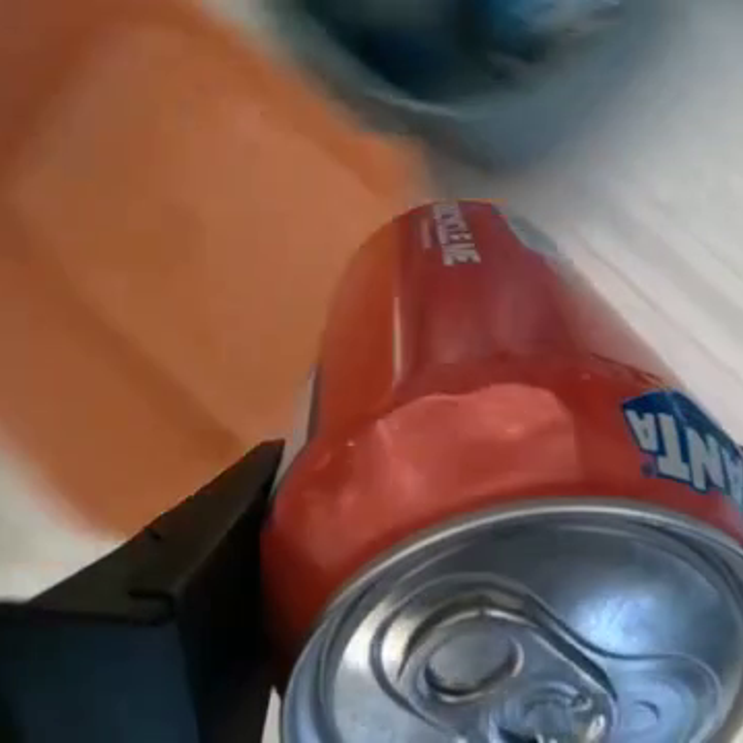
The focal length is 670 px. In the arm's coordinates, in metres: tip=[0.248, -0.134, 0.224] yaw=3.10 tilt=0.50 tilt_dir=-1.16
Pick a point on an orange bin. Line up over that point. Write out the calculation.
Orange bin: pixel (93, 195)
Where the gripper would land: (520, 486)
Error right in the image ≈ -0.270 m
Error up in the image ≈ 0.141 m
Image right, in the arm's axes = (cos(yaw), sin(yaw)) = (cos(3.10), sin(3.10)) = (-0.999, 0.042)
Image up, in the arm's axes = (-sin(yaw), cos(yaw)) = (-0.042, -0.999)
Move = error right × image right + error up × image up = -0.270 × (-0.999, 0.042) + 0.141 × (-0.042, -0.999) = (0.264, -0.152) m
Target = tip + move = (0.248, -0.134) + (0.264, -0.152) = (0.512, -0.286) m
Length of the move = √(0.264² + (-0.152)²) = 0.305 m
Lined up already (within 0.02 m)? 0.305 ≥ 0.02, so no
